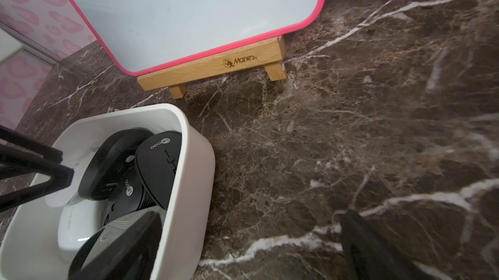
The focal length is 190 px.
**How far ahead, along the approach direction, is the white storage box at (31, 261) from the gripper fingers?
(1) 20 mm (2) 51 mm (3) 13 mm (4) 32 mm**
2

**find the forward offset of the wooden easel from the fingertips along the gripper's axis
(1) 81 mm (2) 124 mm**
2

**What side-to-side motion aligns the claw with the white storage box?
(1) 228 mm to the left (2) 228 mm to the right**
1

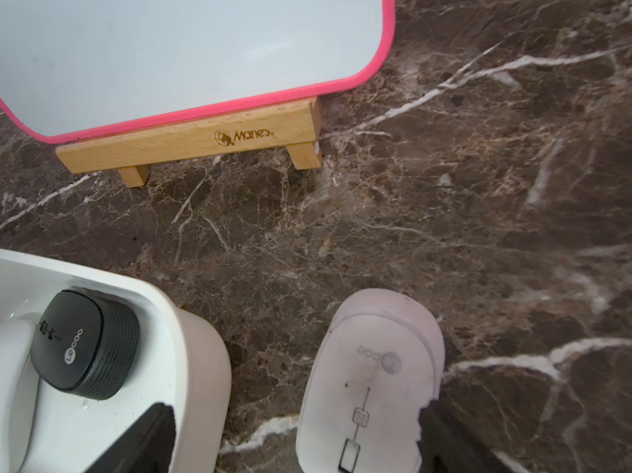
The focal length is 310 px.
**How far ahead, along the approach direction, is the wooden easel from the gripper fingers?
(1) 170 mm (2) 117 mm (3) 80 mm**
2

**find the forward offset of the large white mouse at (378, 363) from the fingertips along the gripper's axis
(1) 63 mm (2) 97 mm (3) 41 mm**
3

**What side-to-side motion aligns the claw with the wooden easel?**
4 mm to the left

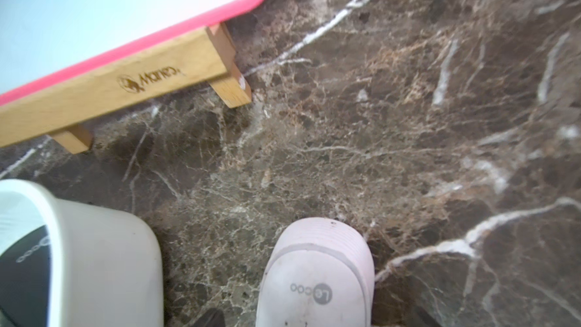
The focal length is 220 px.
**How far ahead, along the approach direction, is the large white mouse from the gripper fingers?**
9 mm

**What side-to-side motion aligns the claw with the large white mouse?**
1 mm to the right

